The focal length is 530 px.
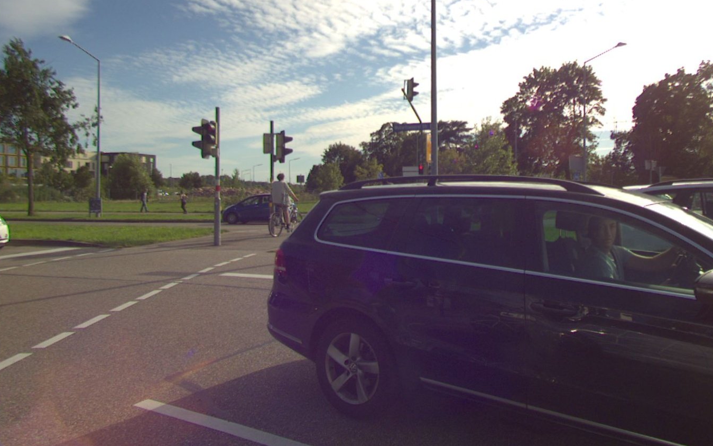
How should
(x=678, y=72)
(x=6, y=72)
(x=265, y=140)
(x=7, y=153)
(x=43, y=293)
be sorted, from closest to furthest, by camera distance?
(x=43, y=293), (x=265, y=140), (x=6, y=72), (x=7, y=153), (x=678, y=72)

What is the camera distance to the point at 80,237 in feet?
52.4

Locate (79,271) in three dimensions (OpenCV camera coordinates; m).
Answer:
(-5.15, 0.85, 10.51)

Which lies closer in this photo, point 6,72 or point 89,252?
point 89,252

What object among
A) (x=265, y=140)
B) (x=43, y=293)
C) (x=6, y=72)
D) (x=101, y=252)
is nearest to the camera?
(x=43, y=293)

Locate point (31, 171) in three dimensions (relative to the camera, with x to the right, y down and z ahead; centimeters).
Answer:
(-2048, -327, 3557)

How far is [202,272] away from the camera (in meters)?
9.76

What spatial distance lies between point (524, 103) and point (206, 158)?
2642 inches

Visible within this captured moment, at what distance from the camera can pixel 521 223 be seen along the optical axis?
288 centimetres

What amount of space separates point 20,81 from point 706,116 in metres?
59.4

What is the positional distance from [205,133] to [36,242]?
5.38 metres

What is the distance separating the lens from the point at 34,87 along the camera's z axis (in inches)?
1306

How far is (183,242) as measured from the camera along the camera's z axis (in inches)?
621

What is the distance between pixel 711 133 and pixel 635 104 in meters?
13.4

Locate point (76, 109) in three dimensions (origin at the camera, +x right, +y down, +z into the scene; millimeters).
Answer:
(-18003, -7215, 35652)

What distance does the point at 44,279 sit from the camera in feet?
31.7

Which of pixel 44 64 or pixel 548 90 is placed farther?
pixel 548 90

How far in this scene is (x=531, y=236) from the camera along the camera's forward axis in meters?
2.81

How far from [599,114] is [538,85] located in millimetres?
10968

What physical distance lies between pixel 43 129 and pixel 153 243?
23279mm

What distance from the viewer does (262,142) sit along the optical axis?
16.8 m

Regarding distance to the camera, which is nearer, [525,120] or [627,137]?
[627,137]

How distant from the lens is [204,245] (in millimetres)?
14619
